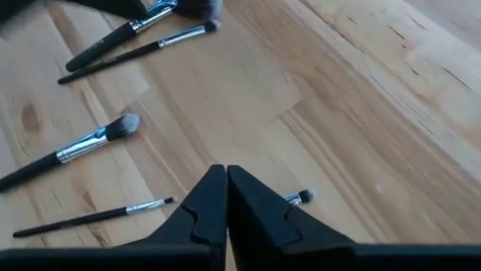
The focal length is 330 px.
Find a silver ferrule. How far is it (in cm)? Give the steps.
Position in the image: (94, 140)
Endpoints: (57, 158), (104, 135)
Apparent size = √((104 - 57)² + (158 - 135)²) = 52 px
Real size ≈ 4.4 cm
Distance = focal length × real size / apparent size = 330 × 4.4 / 52 = 27.9 cm
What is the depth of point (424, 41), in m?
0.209
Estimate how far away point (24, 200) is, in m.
0.273
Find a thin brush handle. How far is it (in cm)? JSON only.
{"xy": [48, 161], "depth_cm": 26.7}
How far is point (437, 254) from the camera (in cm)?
3.4
